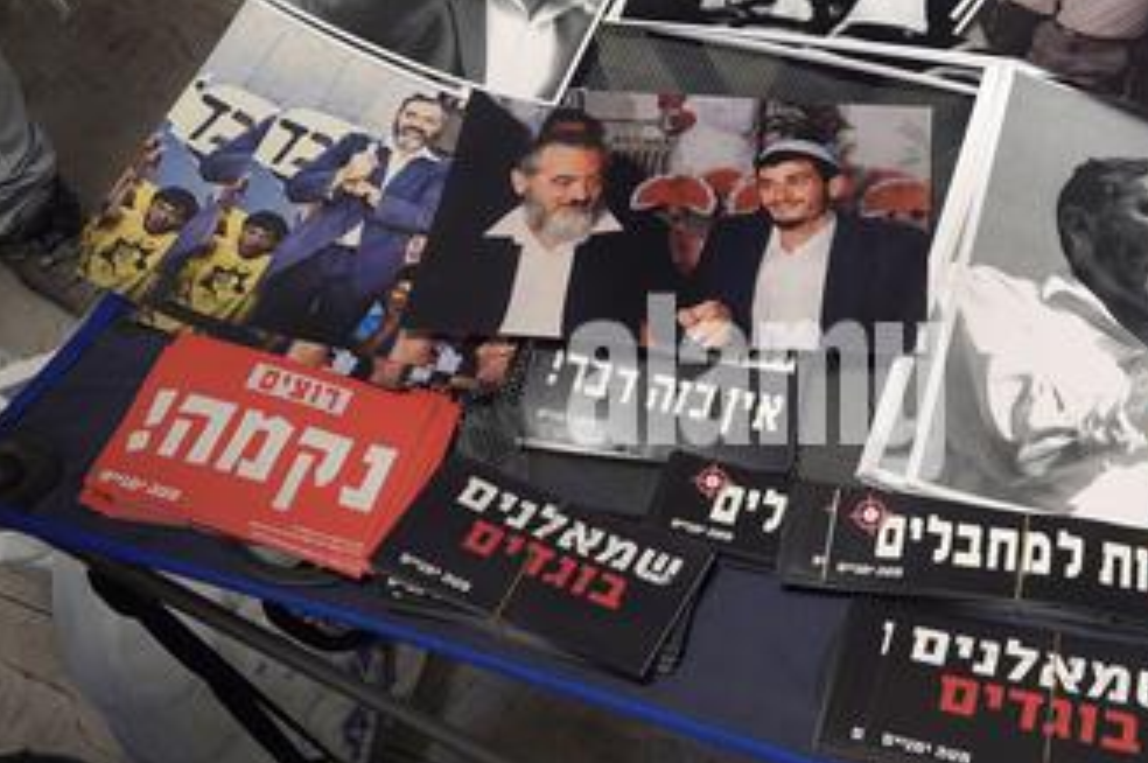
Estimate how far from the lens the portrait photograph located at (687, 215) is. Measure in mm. 1223 mm
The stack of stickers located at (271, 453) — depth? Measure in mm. 1168 mm
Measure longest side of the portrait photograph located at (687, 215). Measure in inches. 11.3 in
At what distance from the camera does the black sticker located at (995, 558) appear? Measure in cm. 111.5 cm
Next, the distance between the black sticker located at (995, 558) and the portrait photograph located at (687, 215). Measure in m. 0.272 m
